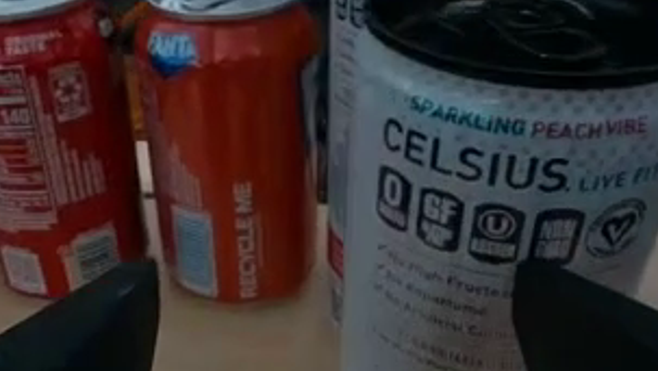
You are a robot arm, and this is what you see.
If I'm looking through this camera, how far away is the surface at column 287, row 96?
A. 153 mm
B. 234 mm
B
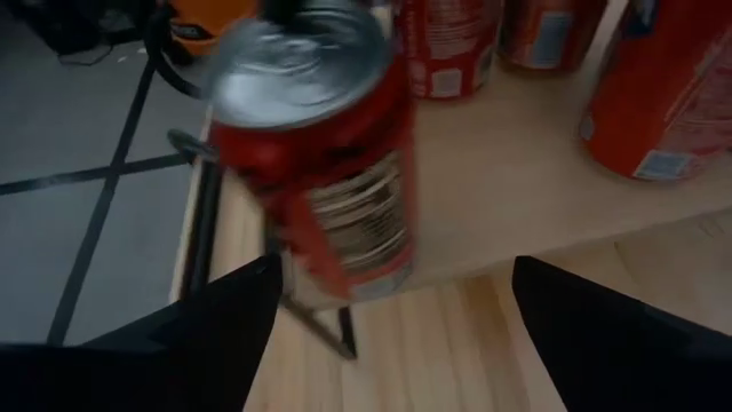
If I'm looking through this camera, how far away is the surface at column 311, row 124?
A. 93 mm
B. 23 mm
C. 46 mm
A
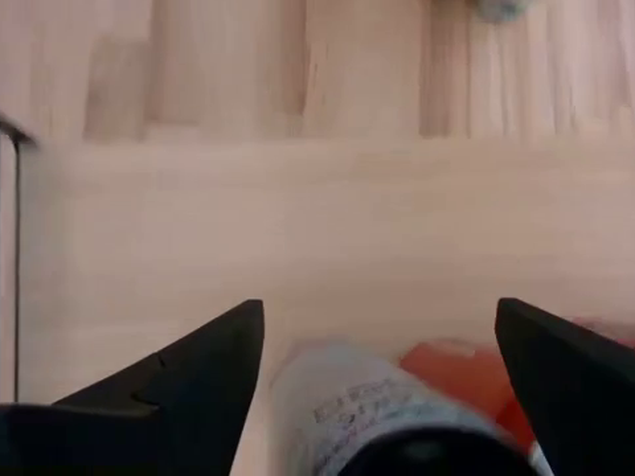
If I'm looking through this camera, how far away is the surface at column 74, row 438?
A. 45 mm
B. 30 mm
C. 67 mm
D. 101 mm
A
